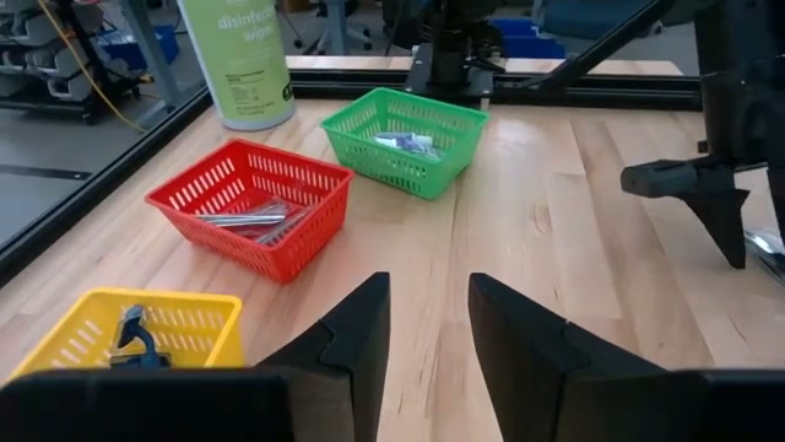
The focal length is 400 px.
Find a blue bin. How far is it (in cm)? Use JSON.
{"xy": [118, 42], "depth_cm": 268.2}
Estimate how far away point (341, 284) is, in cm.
33.3
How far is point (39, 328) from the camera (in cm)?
31.4
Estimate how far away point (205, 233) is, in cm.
33.2
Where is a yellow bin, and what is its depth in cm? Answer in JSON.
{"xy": [191, 319], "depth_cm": 26.6}
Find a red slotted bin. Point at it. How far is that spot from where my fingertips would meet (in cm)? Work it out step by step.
Where the fingertips would meet: at (432, 294), depth ~ 11.0 cm
Red slotted bin: at (249, 172), depth ~ 42.0 cm
Forward = object depth - fingertip depth = 42.0 - 11.0 = 31.0 cm
Right of the fingertips ~ -16.5 cm
Down from the fingertips ~ -7.4 cm
Distance = sqrt(forward**2 + right**2 + down**2) = sqrt(31.0**2 + (-16.5)**2 + (-7.4)**2) = 35.9 cm
